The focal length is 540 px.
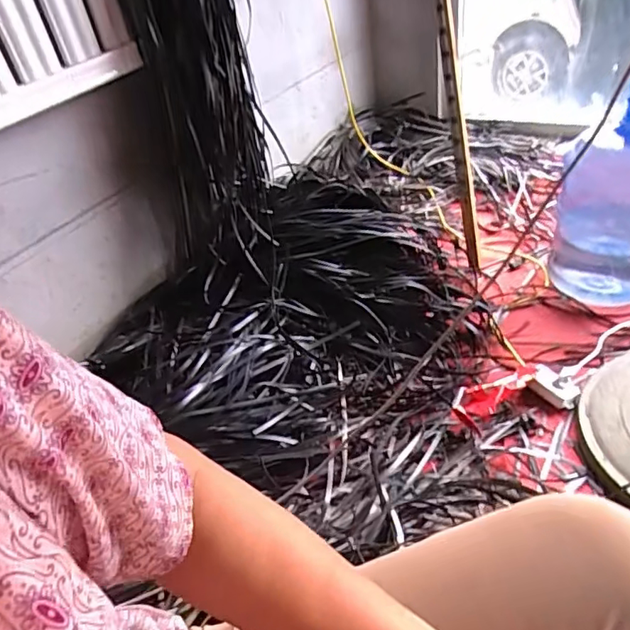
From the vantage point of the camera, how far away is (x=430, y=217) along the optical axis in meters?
1.722

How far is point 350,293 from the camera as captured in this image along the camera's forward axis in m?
1.295

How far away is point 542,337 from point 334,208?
630 mm

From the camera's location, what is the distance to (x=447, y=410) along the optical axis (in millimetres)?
1076

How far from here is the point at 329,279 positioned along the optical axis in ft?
4.282

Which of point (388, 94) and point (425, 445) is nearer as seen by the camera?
point (425, 445)

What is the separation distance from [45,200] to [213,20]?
0.581 meters

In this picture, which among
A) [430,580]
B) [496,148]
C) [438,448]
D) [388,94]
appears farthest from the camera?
[388,94]

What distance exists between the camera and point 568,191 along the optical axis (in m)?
1.326

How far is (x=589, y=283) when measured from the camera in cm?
135.6

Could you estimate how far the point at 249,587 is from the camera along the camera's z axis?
311 mm

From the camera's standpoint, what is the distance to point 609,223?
1.278m

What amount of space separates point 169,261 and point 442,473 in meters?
0.898

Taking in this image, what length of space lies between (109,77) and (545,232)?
1.223 metres

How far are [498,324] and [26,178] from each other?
1.090 metres

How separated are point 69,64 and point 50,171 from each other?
0.709 ft

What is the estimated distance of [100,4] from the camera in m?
1.095

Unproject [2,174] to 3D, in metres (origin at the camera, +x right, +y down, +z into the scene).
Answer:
(-0.629, -0.282, 1.116)

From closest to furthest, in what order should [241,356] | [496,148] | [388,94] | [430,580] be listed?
[430,580]
[241,356]
[496,148]
[388,94]

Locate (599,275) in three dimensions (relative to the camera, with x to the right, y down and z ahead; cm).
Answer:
(71.4, -9.7, 135.3)

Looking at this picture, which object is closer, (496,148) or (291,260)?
(291,260)

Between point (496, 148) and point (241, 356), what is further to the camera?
point (496, 148)

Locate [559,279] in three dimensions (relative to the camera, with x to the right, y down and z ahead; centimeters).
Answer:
(62.9, -9.0, 138.5)
